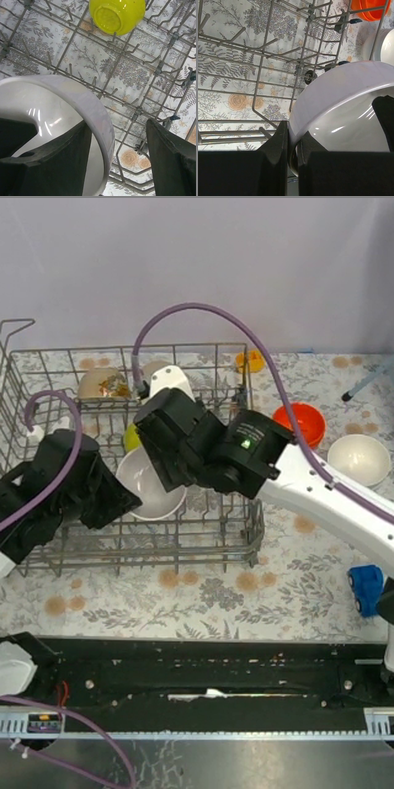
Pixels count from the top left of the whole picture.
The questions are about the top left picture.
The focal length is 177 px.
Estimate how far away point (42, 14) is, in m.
0.395
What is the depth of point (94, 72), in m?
0.412
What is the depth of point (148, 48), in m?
0.423
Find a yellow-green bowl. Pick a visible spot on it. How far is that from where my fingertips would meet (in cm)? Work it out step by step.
Where the fingertips would meet: pixel (118, 121), depth ≈ 14.9 cm
Yellow-green bowl: pixel (117, 15), depth ≈ 30.9 cm
Ahead = object depth - fingertip depth = 30.9 - 14.9 = 16.0 cm
Right of the fingertips ≈ -0.2 cm
Down from the fingertips ≈ -16.7 cm
Total distance = √(ahead² + right² + down²) = √(16.0² + (-0.2)² + (-16.7)²) = 23.1 cm
